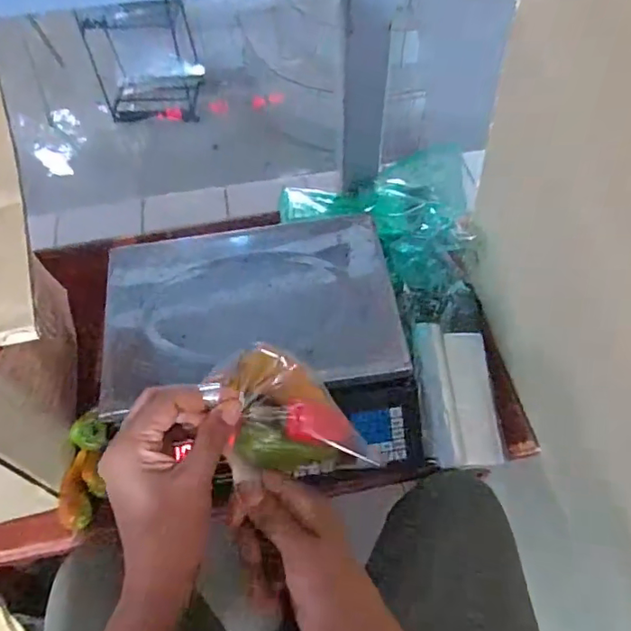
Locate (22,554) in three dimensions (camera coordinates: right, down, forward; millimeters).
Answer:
(-345, 282, 623)

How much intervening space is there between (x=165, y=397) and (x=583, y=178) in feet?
1.21

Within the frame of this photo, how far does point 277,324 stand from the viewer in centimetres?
62.5

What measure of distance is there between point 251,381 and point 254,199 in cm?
98.7

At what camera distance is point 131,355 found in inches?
23.23

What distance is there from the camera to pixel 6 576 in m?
0.89

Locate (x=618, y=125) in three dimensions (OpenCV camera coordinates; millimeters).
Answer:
(229, -144, 401)

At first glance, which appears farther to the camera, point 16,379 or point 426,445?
point 426,445

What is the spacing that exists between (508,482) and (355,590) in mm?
392

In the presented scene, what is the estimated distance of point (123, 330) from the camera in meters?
0.59

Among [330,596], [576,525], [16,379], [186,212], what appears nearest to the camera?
[330,596]

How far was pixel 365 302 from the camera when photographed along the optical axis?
0.63 metres

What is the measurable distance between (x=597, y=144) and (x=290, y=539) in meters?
0.38

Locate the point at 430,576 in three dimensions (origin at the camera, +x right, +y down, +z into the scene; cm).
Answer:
(11.6, 26.4, 53.5)

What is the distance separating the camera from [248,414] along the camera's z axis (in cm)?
36.9

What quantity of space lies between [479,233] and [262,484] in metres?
0.46

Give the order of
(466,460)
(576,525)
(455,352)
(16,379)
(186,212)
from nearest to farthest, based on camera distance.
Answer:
(16,379) → (576,525) → (466,460) → (455,352) → (186,212)

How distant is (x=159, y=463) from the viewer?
1.070 feet

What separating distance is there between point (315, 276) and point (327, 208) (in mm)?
205

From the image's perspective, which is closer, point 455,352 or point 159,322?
point 159,322

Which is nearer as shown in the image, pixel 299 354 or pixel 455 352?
pixel 299 354

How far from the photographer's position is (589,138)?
0.42 m

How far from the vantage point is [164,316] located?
2.009 feet
